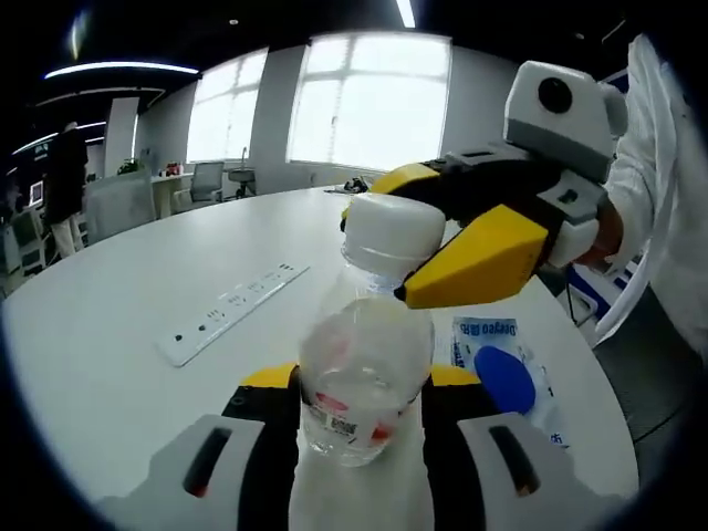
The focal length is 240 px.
range to the spot at pixel (x=439, y=115) - 1917 millimetres.
depth at the spot at pixel (x=345, y=352) - 73 millimetres.
depth at the spot at pixel (x=514, y=434) - 44 millimetres.
shallower of the spot at pixel (x=247, y=337) and the spot at pixel (x=280, y=75) - The spot at pixel (x=247, y=337).
the spot at pixel (x=239, y=90) depth value - 2407 millimetres.
direct distance the spot at pixel (x=514, y=434)–the spot at pixel (x=247, y=337) - 255 millimetres.
depth reading for the spot at pixel (x=371, y=449) - 92 millimetres.
